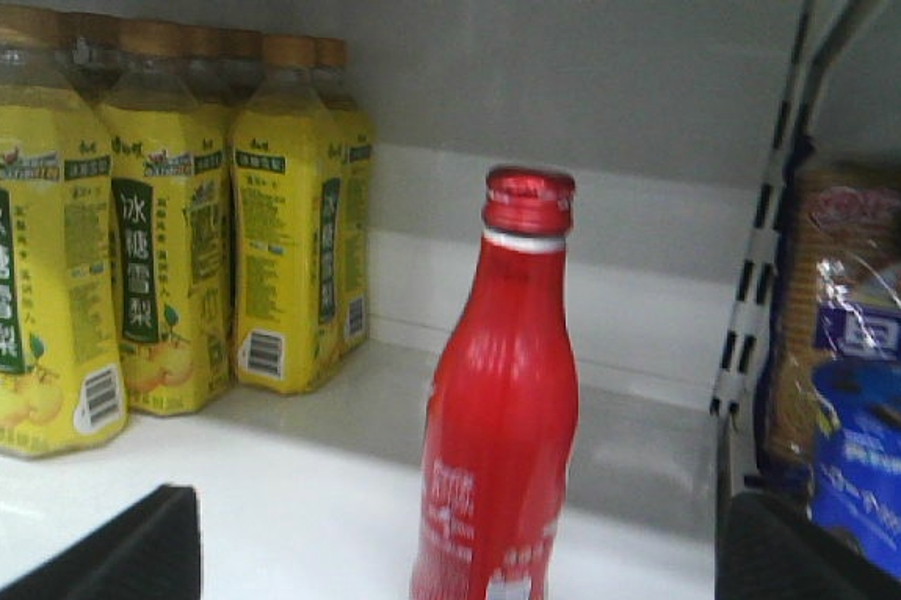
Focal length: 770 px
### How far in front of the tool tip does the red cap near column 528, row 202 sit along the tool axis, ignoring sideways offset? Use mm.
131 millimetres

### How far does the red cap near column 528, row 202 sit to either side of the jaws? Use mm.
20 millimetres right

